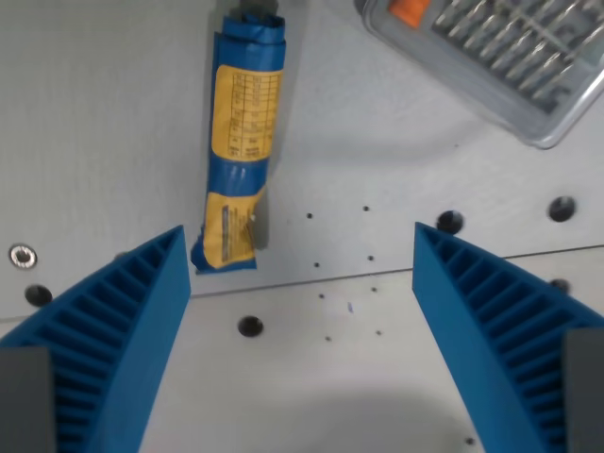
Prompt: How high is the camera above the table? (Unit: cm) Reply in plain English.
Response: It's 32.8 cm up.

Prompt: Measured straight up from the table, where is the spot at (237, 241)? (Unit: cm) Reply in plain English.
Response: It's 3.0 cm up.

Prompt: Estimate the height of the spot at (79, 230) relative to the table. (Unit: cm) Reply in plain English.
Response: Its height is 0.0 cm.

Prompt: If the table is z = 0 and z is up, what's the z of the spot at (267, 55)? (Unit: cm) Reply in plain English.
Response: It's 3.3 cm up.

